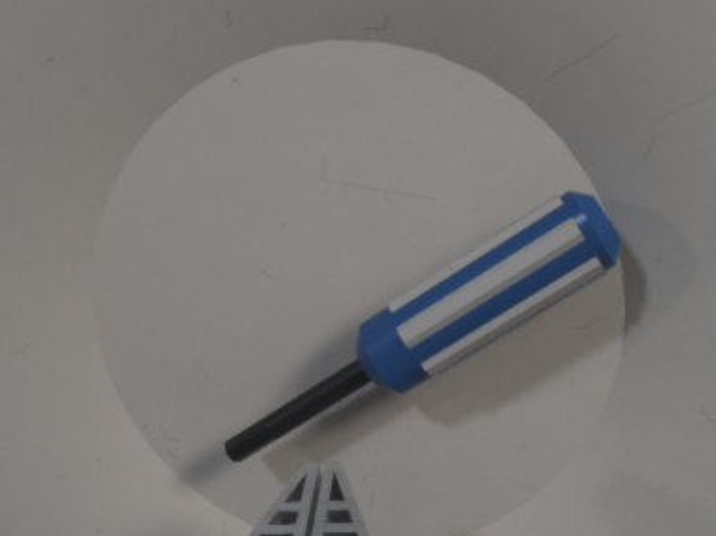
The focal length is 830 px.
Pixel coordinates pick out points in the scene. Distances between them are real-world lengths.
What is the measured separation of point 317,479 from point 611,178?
2.89 inches

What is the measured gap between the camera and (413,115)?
151mm

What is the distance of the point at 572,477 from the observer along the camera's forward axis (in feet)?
0.531

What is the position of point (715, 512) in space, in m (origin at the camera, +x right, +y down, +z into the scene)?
(0.069, 0.047, 0.151)

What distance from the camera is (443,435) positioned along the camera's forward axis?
6.48 inches

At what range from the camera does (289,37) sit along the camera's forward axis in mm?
150

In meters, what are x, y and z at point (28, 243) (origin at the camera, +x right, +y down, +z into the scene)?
(-0.060, -0.004, 0.162)

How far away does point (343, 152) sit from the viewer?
0.505 feet

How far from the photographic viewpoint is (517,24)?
14.0cm

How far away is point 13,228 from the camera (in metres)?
0.161

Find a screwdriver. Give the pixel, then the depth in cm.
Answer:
(461, 309), 14.1 cm

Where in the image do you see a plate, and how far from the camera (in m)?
[298, 156], 0.155 m

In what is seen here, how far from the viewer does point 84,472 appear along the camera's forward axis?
17.2 centimetres
